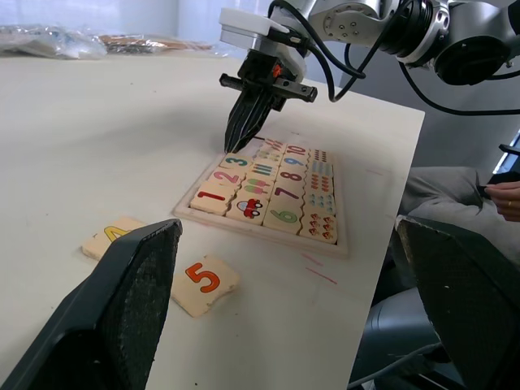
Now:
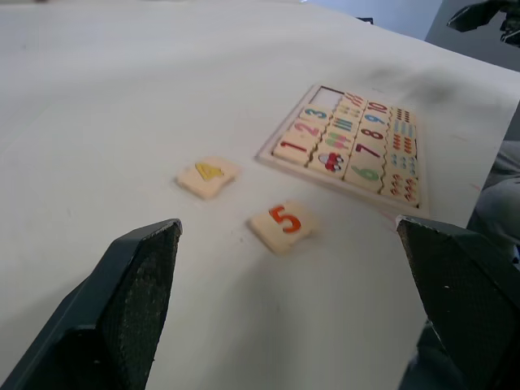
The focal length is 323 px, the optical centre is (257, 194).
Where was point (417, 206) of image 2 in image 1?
[335, 243]
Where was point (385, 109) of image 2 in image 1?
[303, 151]
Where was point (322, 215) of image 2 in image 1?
[241, 266]
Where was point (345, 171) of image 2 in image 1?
[264, 215]
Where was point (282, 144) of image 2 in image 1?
[199, 195]
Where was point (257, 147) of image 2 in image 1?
[174, 201]
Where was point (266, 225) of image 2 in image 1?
[183, 287]
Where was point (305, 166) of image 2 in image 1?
[223, 216]
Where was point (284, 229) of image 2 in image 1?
[202, 288]
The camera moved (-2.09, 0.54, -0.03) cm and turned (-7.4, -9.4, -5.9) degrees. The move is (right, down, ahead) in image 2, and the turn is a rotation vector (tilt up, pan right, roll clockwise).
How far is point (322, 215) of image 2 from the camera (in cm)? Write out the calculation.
In image 1: (241, 266)
Lens distortion: small
Without the rotation = (241, 266) rotated by (7.4, 9.4, 5.9) degrees = (289, 224)
Disparity in x = 289 - 322 = -33 px
Pixels from centre = 289 - 257 = 32 px
Depth = (focal length * move right - pixels from centre * move ahead) / disparity = (323 * (-2.09) - 32 * (-0.03)) / (-33) = (-675.07 - (-0.96)) / (-33) = -674.11 / (-33) = 20.4 cm
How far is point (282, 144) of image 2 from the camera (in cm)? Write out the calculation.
In image 1: (199, 195)
Lens distortion: small
Without the rotation = (199, 195) rotated by (7.4, 9.4, 5.9) degrees = (255, 150)
Disparity in x = 255 - 282 = -27 px
Pixels from centre = 255 - 257 = -2 px
Depth = (focal length * move right - pixels from centre * move ahead) / disparity = (323 * (-2.09) - (-2) * (-0.03)) / (-27) = (-675.07 - 0.06) / (-27) = -675.13 / (-27) = 25.0 cm
